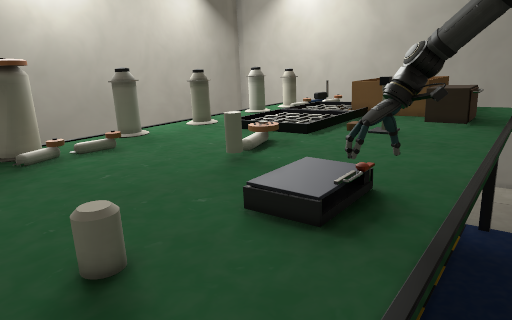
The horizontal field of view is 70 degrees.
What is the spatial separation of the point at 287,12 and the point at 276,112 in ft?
7.056

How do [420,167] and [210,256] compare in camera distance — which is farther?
[420,167]

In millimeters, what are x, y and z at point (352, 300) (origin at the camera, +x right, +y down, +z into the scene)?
(120, 174, 455)

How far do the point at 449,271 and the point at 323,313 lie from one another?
1.719 m

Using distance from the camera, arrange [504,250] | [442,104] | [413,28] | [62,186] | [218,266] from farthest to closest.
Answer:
[413,28], [504,250], [442,104], [62,186], [218,266]

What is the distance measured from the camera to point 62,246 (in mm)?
638

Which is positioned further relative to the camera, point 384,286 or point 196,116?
point 196,116

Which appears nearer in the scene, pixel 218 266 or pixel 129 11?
pixel 218 266

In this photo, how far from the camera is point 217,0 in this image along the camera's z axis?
4024 millimetres

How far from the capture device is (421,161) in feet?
3.520

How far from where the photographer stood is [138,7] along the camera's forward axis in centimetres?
327.4

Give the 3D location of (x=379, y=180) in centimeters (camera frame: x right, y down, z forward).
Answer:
(30.9, 5.1, 91.7)

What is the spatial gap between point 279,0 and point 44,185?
3.501 m

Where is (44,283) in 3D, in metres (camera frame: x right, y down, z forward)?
(-0.303, 0.177, 0.525)

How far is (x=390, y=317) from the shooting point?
41.0 centimetres

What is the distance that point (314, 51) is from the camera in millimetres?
3793

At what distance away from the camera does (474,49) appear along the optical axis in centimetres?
294.0

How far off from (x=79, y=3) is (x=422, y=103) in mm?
2612

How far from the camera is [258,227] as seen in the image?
2.223 feet

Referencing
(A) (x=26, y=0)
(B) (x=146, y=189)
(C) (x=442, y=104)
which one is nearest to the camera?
(B) (x=146, y=189)

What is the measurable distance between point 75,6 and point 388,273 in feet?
10.262

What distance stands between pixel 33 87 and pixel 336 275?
9.381 feet

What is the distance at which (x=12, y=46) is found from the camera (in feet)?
8.343
